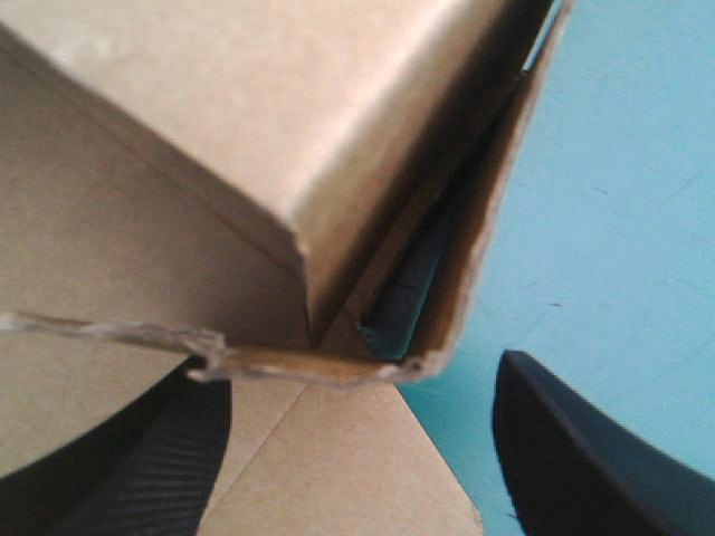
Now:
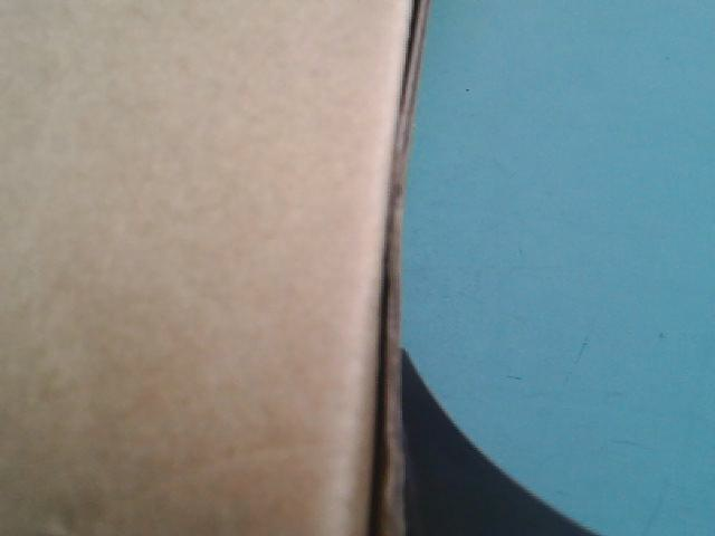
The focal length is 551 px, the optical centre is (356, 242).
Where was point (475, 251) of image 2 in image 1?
[602, 47]
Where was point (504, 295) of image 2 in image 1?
[615, 101]
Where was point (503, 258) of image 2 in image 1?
[630, 63]
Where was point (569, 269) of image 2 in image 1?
[699, 95]
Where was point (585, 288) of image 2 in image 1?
[708, 120]
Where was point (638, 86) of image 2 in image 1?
out of view
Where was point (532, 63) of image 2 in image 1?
out of view
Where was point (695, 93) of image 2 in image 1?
out of view
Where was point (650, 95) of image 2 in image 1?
out of view
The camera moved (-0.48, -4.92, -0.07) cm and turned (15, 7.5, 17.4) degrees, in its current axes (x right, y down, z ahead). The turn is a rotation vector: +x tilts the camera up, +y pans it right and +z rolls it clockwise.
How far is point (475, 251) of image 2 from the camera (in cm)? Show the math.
Match in image 1: (602, 47)
Lens distortion: small
Without the rotation = (602, 47) rotated by (-15, -7.5, -17.4) degrees = (467, 155)
Shift in y = 155 − 251 = -96 px
Pixels from centre = 155 − 242 = -87 px
Depth = (focal length × move down − pixels from centre × move ahead) ÷ shift = (551 × (-4.92) − (-87) × (-0.07)) ÷ (-96) = (-2710.92 − 6.09) ÷ (-96) = -2717.01 ÷ (-96) = 28.3 cm
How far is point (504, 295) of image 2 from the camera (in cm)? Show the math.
Match in image 1: (615, 101)
Lens distortion: small
Without the rotation = (615, 101) rotated by (-15, -7.5, -17.4) degrees = (495, 195)
Shift in y = 195 − 295 = -100 px
Pixels from centre = 195 − 242 = -47 px
Depth = (focal length × move down − pixels from centre × move ahead) ÷ shift = (551 × (-4.92) − (-47) × (-0.07)) ÷ (-100) = (-2710.92 − 3.29) ÷ (-100) = -2714.21 ÷ (-100) = 27.1 cm
